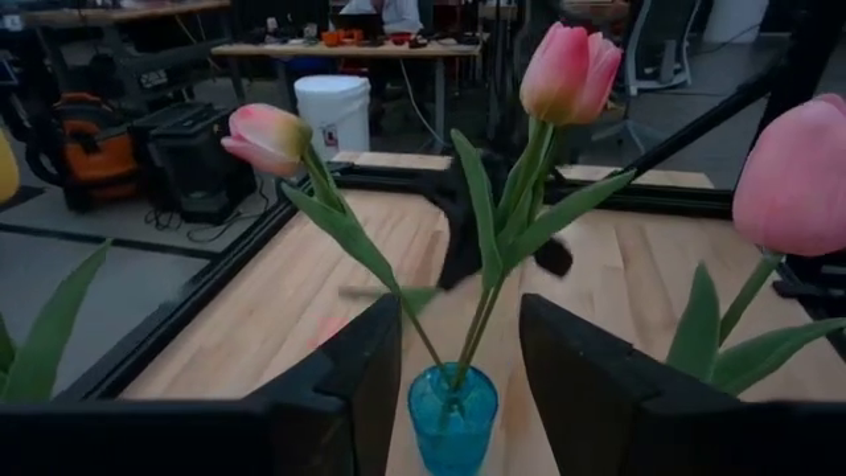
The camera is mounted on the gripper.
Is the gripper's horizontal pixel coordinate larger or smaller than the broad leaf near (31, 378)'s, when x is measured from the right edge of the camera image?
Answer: Smaller.
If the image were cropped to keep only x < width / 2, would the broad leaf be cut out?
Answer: No.
